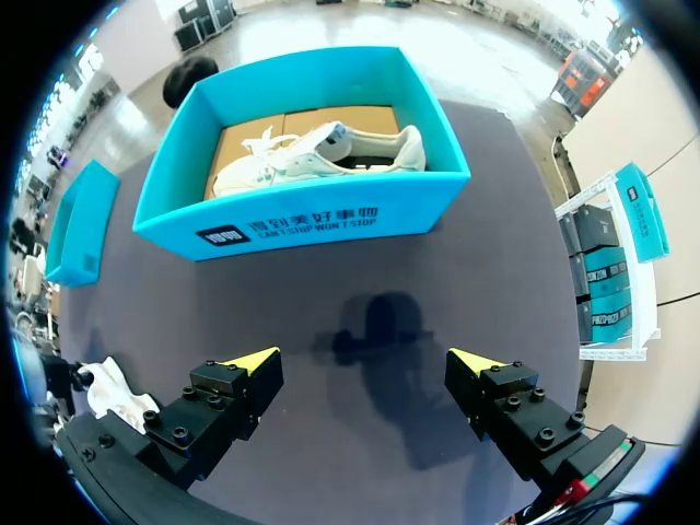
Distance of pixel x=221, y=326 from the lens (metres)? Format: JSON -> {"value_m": 0.278}
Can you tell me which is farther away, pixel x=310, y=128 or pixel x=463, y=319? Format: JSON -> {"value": "pixel x=310, y=128"}
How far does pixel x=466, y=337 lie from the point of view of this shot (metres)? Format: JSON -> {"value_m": 0.291}
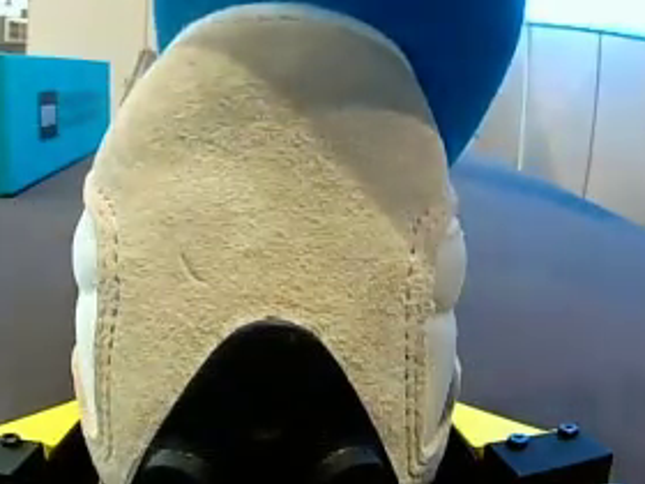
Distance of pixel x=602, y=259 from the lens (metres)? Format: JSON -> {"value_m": 0.338}
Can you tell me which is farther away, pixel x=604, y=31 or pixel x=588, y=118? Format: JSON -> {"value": "pixel x=588, y=118"}
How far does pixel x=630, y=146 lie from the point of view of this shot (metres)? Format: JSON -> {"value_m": 2.325}
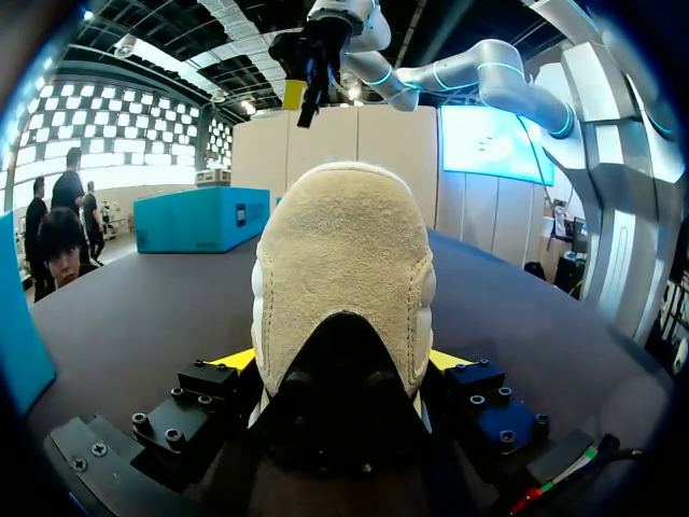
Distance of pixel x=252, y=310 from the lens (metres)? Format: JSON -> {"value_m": 0.220}
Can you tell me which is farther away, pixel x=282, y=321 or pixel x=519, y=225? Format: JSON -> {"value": "pixel x=519, y=225"}
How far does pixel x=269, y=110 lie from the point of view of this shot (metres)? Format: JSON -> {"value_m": 5.458}
